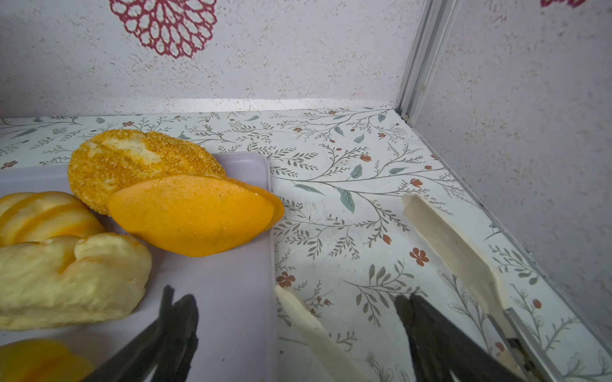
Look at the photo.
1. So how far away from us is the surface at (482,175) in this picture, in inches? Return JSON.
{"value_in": 12.7}
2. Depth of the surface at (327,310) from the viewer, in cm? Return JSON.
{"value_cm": 17.0}
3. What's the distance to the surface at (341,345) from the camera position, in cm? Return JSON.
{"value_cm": 15.4}
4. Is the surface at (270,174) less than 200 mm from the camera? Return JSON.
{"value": false}
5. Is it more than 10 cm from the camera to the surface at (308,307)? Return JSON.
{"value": true}
